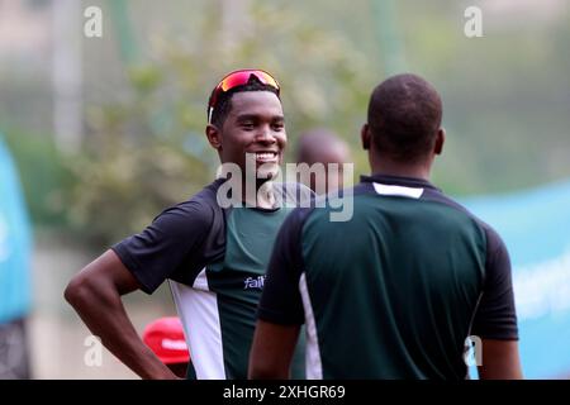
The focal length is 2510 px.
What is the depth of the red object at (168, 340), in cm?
1069.5
